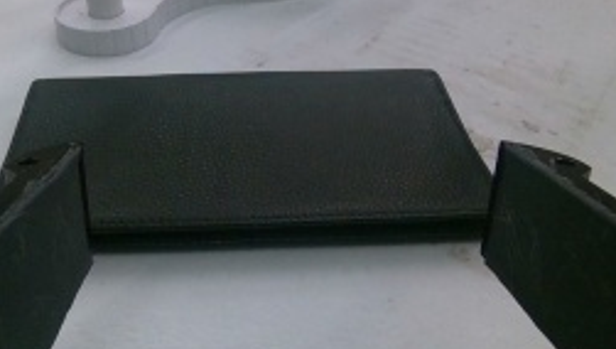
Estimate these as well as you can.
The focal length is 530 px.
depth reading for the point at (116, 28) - 28.2 cm
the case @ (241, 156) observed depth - 21.0 cm
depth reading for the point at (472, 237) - 20.9 cm
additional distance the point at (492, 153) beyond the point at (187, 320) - 8.2 cm
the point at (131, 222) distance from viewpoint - 18.0 cm
